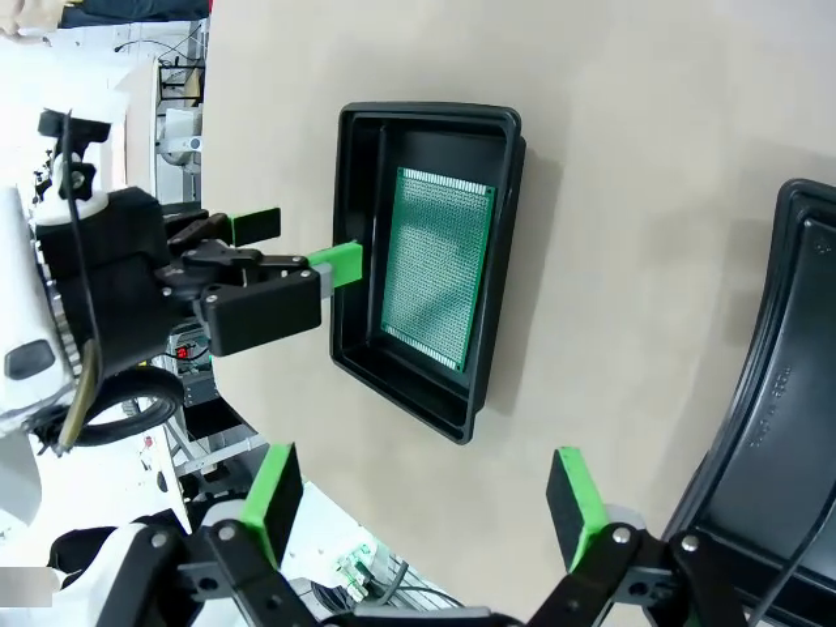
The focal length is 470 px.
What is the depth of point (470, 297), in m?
0.287
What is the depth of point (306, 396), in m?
0.458
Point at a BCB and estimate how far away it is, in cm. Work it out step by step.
Location: (436, 269)
Edges: (418, 350), (448, 176)
Apparent span = sqrt((448 - 418)^2 + (350 - 176)^2) = 177 px
True span: about 12.1 cm
Depth = focal length * true span / apparent span = 470 * 12.1 / 177 = 32.1 cm
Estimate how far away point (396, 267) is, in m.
0.326
